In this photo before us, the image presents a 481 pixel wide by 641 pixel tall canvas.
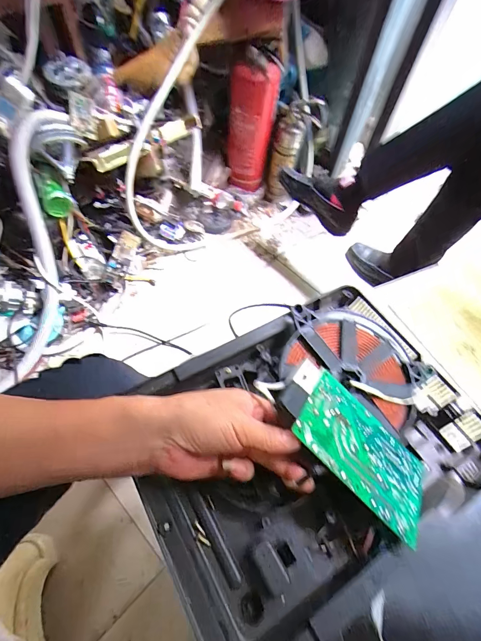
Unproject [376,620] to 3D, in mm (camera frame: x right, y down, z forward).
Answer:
(113, 248, 273)

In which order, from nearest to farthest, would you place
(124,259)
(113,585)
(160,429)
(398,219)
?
(160,429) → (113,585) → (124,259) → (398,219)

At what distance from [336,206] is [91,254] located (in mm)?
736

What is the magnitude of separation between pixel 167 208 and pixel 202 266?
229 millimetres

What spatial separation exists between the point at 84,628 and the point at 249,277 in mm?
973

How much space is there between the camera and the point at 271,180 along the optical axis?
122.4cm

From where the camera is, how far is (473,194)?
783mm

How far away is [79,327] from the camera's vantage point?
3.093 ft

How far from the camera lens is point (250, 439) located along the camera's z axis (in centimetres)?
27.9

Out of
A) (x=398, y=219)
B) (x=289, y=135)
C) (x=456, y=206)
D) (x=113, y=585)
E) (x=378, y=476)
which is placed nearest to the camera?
(x=378, y=476)

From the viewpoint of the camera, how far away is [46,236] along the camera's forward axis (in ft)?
3.004

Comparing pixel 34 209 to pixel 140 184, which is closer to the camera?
pixel 34 209

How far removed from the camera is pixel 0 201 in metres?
0.859

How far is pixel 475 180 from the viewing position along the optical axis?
755mm

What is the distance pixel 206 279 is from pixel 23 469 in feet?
3.021

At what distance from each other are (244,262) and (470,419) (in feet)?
2.913

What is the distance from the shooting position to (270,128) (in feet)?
3.766

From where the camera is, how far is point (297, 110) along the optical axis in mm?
1057

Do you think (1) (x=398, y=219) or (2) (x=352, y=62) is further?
(1) (x=398, y=219)

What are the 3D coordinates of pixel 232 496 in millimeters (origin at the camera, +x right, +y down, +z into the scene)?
(-8, 169, 317)

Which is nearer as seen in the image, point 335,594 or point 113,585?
point 335,594

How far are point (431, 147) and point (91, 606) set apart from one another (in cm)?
120.1

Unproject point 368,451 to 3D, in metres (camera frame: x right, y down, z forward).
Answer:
(0.124, 0.127, 0.320)
